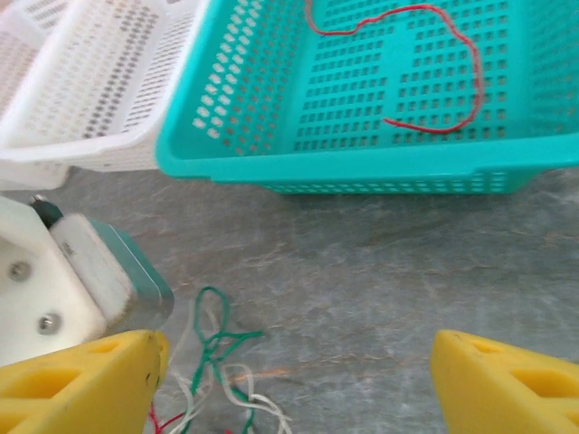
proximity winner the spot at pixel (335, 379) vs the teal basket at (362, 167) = The teal basket at (362, 167)
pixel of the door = Not in this picture
